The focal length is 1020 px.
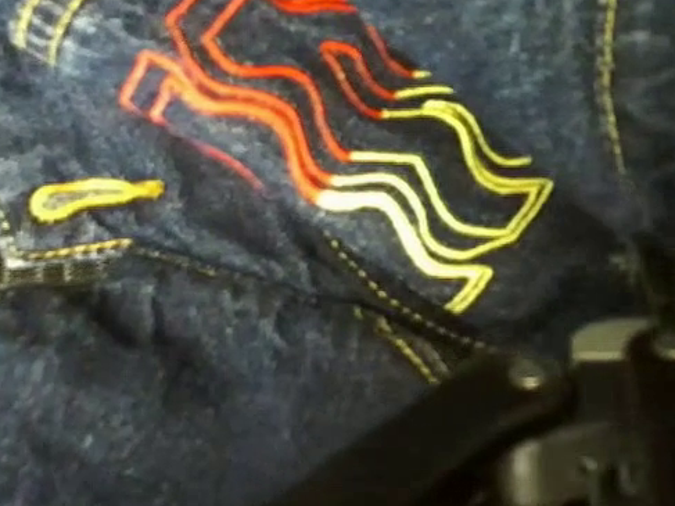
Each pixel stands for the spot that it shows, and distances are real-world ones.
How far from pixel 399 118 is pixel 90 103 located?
8.3 centimetres

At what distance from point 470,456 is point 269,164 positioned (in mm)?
108

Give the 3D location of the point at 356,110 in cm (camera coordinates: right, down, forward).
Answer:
(0.4, -2.7, 19.5)

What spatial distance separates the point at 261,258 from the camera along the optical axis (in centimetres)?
22.0

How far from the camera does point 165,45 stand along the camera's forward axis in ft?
0.683

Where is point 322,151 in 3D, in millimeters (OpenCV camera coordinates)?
(-3, -19, 197)

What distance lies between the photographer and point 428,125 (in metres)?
0.187

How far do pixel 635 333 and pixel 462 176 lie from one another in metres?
0.063

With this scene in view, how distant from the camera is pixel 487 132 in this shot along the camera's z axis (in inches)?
6.94

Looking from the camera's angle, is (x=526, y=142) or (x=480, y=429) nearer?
(x=480, y=429)

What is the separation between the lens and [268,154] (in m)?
0.203

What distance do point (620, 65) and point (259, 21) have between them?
0.076 meters

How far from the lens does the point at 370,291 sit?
20.3cm

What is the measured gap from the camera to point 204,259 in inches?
9.04

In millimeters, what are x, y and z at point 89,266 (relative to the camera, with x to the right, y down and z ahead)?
(-56, 3, 250)

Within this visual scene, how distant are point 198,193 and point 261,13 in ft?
0.155

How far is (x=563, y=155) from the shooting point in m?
0.163

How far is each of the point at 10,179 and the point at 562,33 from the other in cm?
14.4

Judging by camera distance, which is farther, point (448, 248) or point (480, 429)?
point (448, 248)

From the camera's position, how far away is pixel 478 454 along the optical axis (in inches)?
4.16
